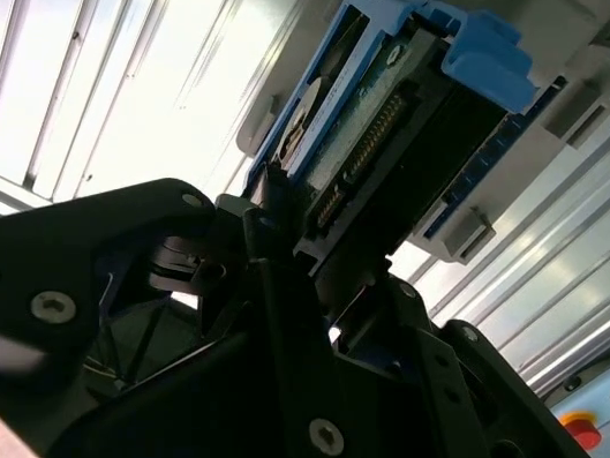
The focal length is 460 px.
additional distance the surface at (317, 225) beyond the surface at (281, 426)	6 cm.
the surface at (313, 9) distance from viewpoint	30 cm.
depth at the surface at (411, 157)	11 cm.
